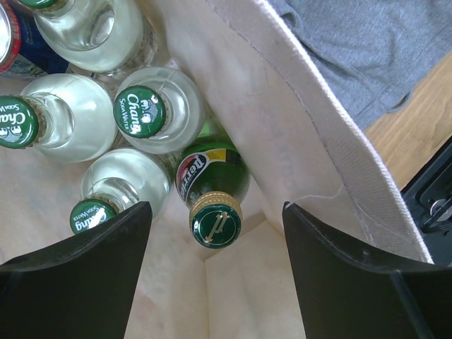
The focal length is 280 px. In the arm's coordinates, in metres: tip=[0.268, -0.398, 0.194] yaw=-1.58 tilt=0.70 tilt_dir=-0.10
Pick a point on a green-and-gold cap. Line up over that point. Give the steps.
Green-and-gold cap: pixel (215, 215)
Where the gripper would land: (216, 207)
Gap right in the picture ≈ -0.001 m
Gap up in the picture ≈ 0.000 m
Picture right, in the arm's axes = (cos(yaw), sin(yaw)) = (cos(-1.58), sin(-1.58)) = (-0.009, -1.000)
Picture up, in the arm's axes = (-sin(yaw), cos(yaw)) = (1.000, -0.009)
Move = gap right × picture right + gap up × picture up = -0.001 × (-0.009, -1.000) + 0.000 × (1.000, -0.009) = (0.000, 0.001) m
Goal = tip + move = (0.268, -0.398) + (0.000, 0.001) = (0.268, -0.397) m
Length of the move = √(0.000² + 0.001²) = 0.001 m
Lined up before moving (within 0.02 m)? 0.001 < 0.02, so yes
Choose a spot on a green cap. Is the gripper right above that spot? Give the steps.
Green cap: pixel (138, 111)
Where the gripper would land: (216, 207)
Gap right in the picture ≈ -0.039 m
Gap up in the picture ≈ 0.052 m
Picture right, in the arm's axes = (cos(yaw), sin(yaw)) = (cos(-1.58), sin(-1.58)) = (-0.009, -1.000)
Picture up, in the arm's axes = (-sin(yaw), cos(yaw)) = (1.000, -0.009)
Move = gap right × picture right + gap up × picture up = -0.039 × (-0.009, -1.000) + 0.052 × (1.000, -0.009) = (0.052, 0.039) m
Goal = tip + move = (0.268, -0.398) + (0.052, 0.039) = (0.320, -0.359) m
Length of the move = √(0.052² + 0.039²) = 0.065 m
Lined up (within 0.02 m)? 0.065 ≥ 0.02, so no
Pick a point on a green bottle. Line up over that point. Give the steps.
Green bottle: pixel (212, 178)
Where the gripper would land: (216, 207)
Gap right in the picture ≈ -0.001 m
Gap up in the picture ≈ 0.009 m
Picture right, in the arm's axes = (cos(yaw), sin(yaw)) = (cos(-1.58), sin(-1.58)) = (-0.009, -1.000)
Picture up, in the arm's axes = (-sin(yaw), cos(yaw)) = (1.000, -0.009)
Move = gap right × picture right + gap up × picture up = -0.001 × (-0.009, -1.000) + 0.009 × (1.000, -0.009) = (0.009, 0.001) m
Goal = tip + move = (0.268, -0.398) + (0.009, 0.001) = (0.277, -0.397) m
Length of the move = √(0.009² + 0.001²) = 0.009 m
Lined up before moving (within 0.02 m)? 0.009 < 0.02, so yes
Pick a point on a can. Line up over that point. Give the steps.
Can: pixel (27, 58)
Where the gripper would land: (216, 207)
Gap right in the picture ≈ -0.122 m
Gap up in the picture ≈ 0.088 m
Picture right, in the arm's axes = (cos(yaw), sin(yaw)) = (cos(-1.58), sin(-1.58)) = (-0.009, -1.000)
Picture up, in the arm's axes = (-sin(yaw), cos(yaw)) = (1.000, -0.009)
Move = gap right × picture right + gap up × picture up = -0.122 × (-0.009, -1.000) + 0.088 × (1.000, -0.009) = (0.089, 0.121) m
Goal = tip + move = (0.268, -0.398) + (0.089, 0.121) = (0.357, -0.277) m
Length of the move = √(0.089² + 0.121²) = 0.150 m
Lined up before moving (within 0.02 m)? 0.150 ≥ 0.02, so no
